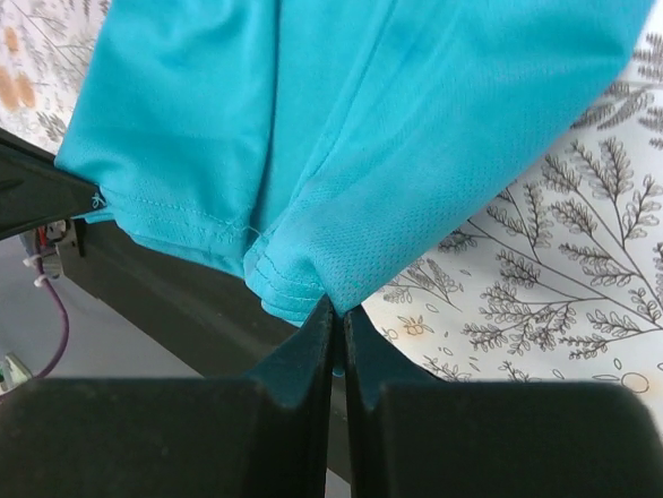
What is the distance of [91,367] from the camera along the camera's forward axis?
524 mm

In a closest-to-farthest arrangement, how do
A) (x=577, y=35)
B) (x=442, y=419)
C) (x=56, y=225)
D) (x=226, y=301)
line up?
(x=442, y=419), (x=577, y=35), (x=226, y=301), (x=56, y=225)

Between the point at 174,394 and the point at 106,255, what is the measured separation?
413 mm

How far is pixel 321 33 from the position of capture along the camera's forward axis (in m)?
0.198

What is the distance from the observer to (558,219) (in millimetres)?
166

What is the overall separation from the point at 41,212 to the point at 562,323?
24.4 cm

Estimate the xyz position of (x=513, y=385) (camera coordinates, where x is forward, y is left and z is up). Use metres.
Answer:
(0.033, -0.014, -0.010)

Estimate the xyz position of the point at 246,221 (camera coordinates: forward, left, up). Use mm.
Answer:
(232, 44, 14)

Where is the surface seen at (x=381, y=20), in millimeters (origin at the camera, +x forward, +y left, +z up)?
(178, -20, 92)

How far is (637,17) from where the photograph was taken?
131 mm

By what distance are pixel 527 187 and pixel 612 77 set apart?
46 mm

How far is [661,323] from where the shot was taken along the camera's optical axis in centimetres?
15.6

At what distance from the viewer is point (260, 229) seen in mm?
241

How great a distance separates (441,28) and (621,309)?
0.413 ft

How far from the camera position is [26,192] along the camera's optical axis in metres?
0.211

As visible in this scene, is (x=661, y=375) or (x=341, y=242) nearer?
(x=341, y=242)

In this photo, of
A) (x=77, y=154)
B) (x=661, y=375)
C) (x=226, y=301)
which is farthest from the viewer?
(x=226, y=301)

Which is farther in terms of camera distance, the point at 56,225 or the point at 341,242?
the point at 56,225

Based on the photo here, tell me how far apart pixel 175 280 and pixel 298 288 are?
0.222 m

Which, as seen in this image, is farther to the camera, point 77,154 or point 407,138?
point 77,154

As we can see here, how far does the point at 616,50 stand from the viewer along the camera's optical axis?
0.135m

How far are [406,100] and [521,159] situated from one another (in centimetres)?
5.3

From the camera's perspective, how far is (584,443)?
3.0 cm
